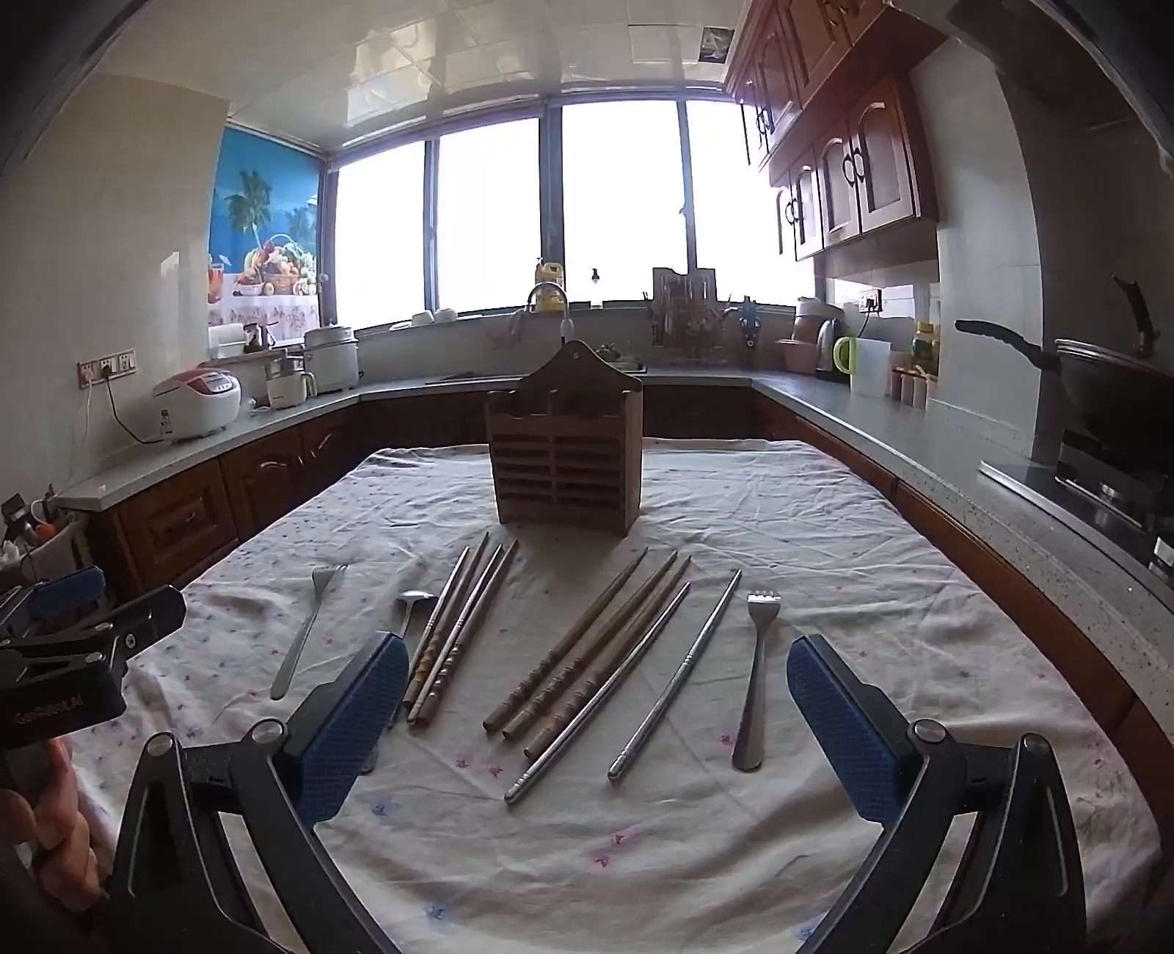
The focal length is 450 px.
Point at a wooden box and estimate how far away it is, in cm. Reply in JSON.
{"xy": [564, 435], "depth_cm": 42.1}
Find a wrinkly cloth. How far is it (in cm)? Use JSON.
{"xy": [695, 853], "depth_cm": 14.2}
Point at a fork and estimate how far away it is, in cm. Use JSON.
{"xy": [764, 604], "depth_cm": 29.3}
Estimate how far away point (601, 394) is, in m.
0.456
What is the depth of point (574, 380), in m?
0.463
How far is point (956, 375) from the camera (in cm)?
69.7
